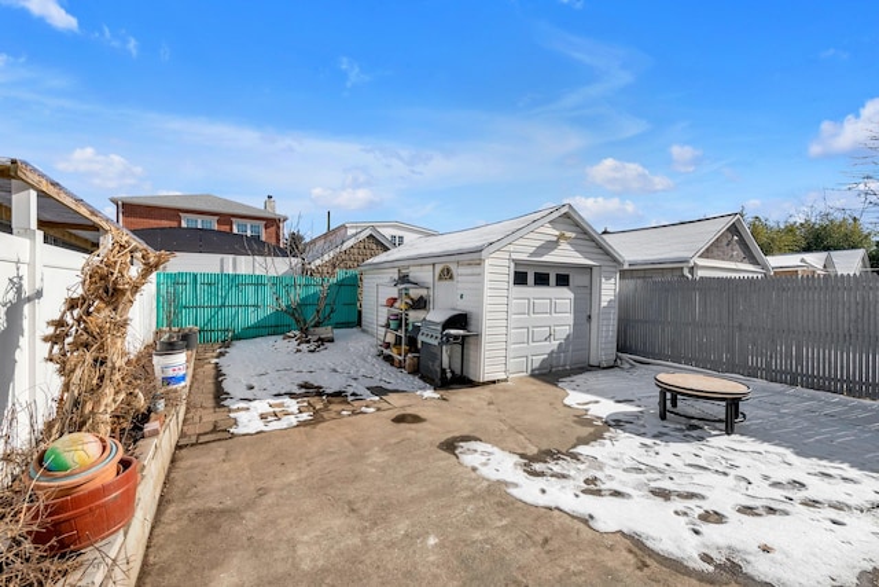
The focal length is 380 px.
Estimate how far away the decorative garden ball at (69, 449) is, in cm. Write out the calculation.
Endpoints: (42, 460), (103, 446)
Actual span ≈ 35.0 cm
Span in pixels = √((103 - 42)² + (460 - 446)²) = 63 px
Depth = focal length × actual span / span in pixels = 380 × 35.0 / 63 = 211.1 cm
